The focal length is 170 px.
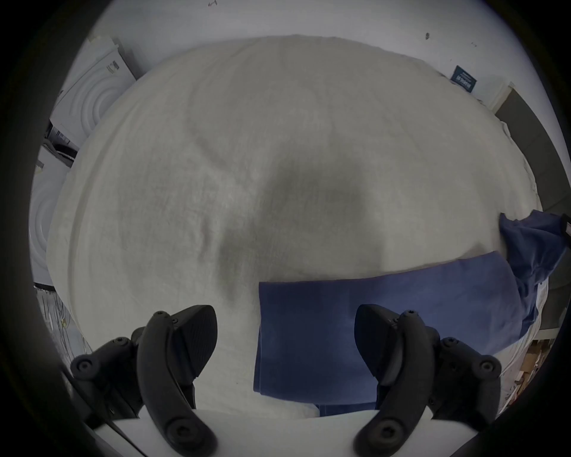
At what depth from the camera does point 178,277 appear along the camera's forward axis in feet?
0.44

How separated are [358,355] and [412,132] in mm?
276

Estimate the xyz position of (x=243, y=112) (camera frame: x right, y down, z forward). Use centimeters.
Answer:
(-5.6, -15.2, 18.3)

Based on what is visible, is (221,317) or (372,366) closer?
(372,366)

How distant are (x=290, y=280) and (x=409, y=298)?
0.11 meters

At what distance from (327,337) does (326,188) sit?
12.9 cm

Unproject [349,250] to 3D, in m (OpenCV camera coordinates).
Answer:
(0.053, 0.018, 0.135)

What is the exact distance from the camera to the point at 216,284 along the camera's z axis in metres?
0.13

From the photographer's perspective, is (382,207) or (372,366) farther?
(382,207)

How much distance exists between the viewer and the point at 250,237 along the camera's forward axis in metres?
0.14

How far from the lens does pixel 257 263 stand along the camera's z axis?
13.6 cm

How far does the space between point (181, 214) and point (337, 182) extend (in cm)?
15.7

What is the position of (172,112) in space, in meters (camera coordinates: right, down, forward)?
(-0.198, -0.201, 0.201)

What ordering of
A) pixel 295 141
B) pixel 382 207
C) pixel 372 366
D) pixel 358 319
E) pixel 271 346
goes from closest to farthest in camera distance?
pixel 372 366
pixel 358 319
pixel 271 346
pixel 382 207
pixel 295 141

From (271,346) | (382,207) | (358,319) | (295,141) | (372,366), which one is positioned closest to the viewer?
(372,366)

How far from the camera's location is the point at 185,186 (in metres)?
0.16

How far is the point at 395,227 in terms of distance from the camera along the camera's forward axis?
13.8 centimetres

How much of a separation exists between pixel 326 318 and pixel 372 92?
1.056ft

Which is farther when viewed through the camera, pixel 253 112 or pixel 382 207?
pixel 253 112

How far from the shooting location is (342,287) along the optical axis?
0.13m

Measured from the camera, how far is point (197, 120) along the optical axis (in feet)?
0.61

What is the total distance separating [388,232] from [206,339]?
165 mm

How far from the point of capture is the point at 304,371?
0.11m
